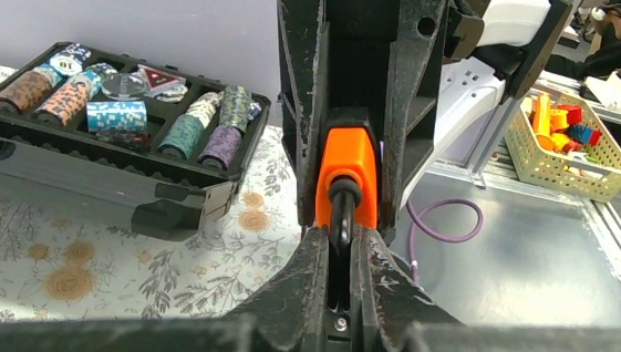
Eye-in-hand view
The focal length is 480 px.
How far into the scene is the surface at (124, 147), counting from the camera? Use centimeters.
61.7 centimeters
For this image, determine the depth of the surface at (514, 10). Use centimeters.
41.6 centimeters
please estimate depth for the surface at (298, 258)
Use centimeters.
11.3 centimeters
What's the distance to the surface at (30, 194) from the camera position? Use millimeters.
395 millimeters
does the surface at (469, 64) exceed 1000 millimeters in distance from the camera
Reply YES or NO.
NO
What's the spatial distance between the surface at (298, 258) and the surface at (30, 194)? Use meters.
0.357 meters
